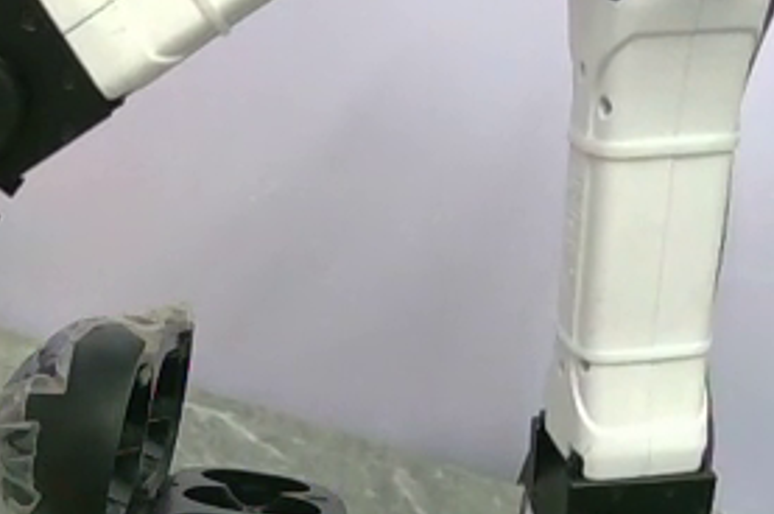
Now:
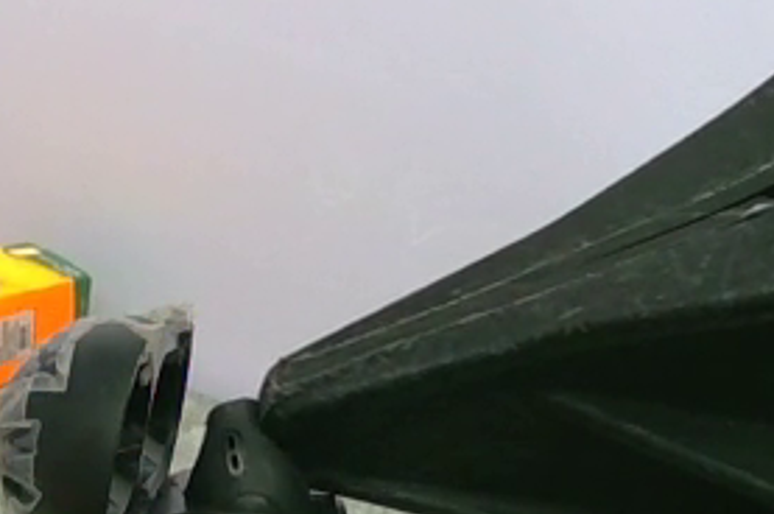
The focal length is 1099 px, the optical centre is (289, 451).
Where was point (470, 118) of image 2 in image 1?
[299, 79]
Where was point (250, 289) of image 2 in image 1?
[105, 246]
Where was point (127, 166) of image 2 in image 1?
out of view
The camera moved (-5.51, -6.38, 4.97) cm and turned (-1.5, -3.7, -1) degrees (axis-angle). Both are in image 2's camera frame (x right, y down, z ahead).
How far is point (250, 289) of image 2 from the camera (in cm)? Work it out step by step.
In image 1: (105, 246)
Lens distortion: small
Corrected for the turn = (105, 246) rotated by (1.5, 3.7, 1) degrees = (180, 215)
Shift in y = 215 - 289 = -74 px
Pixels from centre = 215 - 451 = -236 px
Depth = (focal length · move down - pixels from centre · move ahead) / shift = (1099 · (-6.38) - (-236) · 4.97) / (-74) = (-7011.62 - (-1172.92)) / (-74) = -5838.7 / (-74) = 78.9 cm
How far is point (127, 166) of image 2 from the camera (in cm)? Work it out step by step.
In image 1: out of view, so can't triangulate
Estimated depth ≈ 78.0 cm
